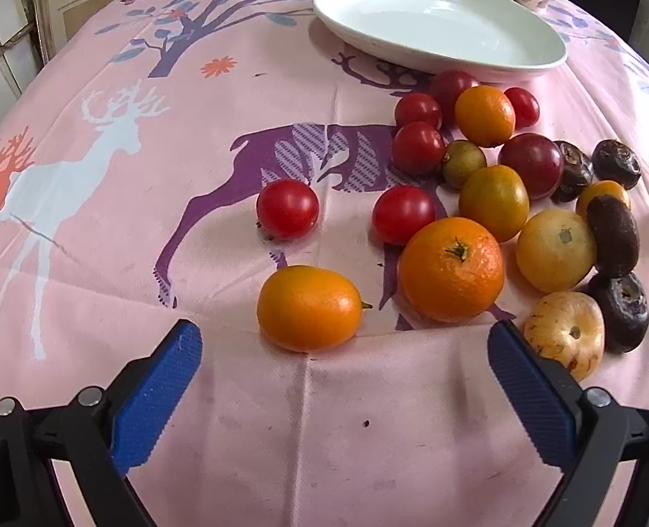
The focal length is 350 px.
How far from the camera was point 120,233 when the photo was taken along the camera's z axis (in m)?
0.177

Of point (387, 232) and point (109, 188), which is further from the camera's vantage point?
point (109, 188)

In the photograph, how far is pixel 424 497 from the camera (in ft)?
0.367

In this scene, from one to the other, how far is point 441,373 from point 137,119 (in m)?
0.266

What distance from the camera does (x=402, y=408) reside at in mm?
132

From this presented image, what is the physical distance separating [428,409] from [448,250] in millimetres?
66

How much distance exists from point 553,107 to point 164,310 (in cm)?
32.1

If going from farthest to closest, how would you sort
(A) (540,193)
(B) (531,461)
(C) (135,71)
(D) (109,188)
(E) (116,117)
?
(C) (135,71)
(E) (116,117)
(D) (109,188)
(A) (540,193)
(B) (531,461)

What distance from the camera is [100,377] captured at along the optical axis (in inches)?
5.41

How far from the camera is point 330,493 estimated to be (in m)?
0.116

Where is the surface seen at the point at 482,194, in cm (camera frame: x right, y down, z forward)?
(7.3, -3.1, 14.8)

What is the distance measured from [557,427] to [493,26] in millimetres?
404

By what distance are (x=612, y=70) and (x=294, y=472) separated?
0.487 metres

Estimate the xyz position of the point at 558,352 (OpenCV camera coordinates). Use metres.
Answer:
(0.089, 0.037, 0.110)

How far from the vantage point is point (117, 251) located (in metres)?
0.171

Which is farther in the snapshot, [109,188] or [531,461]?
[109,188]

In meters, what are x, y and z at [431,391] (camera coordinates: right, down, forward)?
(0.043, 0.054, 0.134)

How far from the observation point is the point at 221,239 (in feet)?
0.574

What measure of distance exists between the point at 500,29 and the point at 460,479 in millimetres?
413

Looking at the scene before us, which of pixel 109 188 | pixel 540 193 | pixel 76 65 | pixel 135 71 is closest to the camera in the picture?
pixel 540 193

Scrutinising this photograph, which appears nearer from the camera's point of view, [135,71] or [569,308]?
[569,308]

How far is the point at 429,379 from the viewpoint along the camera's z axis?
137mm

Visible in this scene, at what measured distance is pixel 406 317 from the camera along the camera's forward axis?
15.2cm
